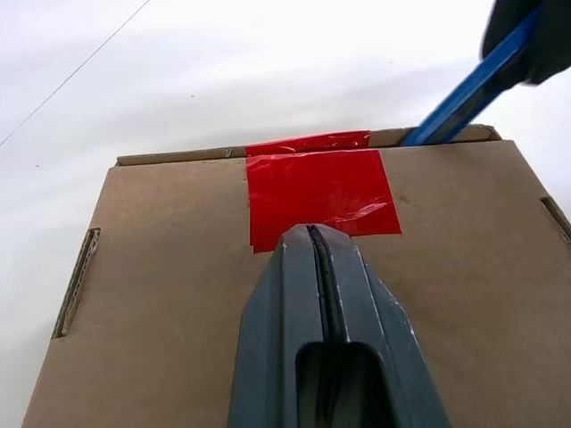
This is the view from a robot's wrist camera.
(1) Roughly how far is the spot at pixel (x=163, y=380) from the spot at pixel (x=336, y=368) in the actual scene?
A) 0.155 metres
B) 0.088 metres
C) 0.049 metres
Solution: C
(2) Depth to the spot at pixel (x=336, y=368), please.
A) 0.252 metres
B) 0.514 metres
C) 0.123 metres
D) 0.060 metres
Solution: D
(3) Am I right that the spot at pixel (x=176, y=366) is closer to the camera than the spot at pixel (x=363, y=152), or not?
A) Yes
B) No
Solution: A
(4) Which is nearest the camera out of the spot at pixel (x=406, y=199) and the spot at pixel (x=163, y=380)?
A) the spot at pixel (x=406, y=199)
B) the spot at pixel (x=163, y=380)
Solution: B
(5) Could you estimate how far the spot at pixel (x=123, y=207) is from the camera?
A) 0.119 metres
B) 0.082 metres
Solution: A
